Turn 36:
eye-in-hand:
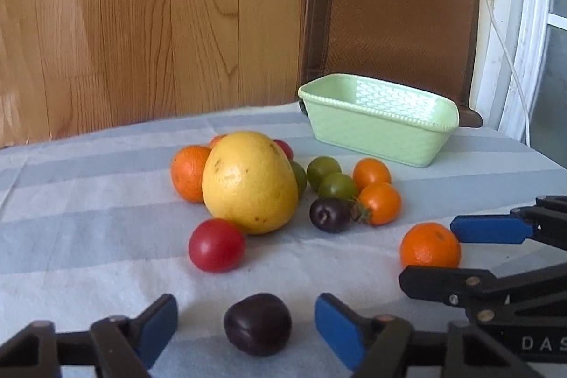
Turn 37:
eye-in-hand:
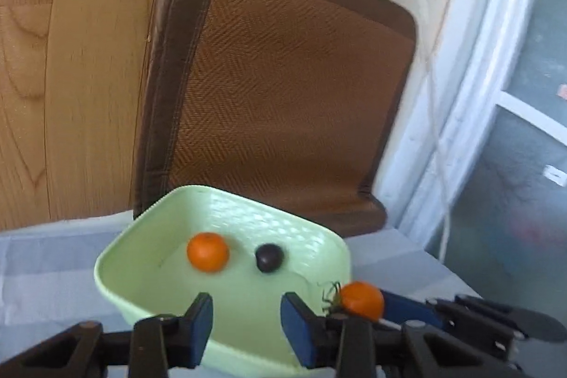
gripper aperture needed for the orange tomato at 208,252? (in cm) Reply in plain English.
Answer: About 3.8 cm across.
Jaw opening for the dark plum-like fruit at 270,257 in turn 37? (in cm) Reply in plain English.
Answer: My estimate is 2.8 cm.
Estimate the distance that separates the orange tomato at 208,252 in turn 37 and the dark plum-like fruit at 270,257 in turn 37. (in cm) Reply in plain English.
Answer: Just about 5.8 cm.
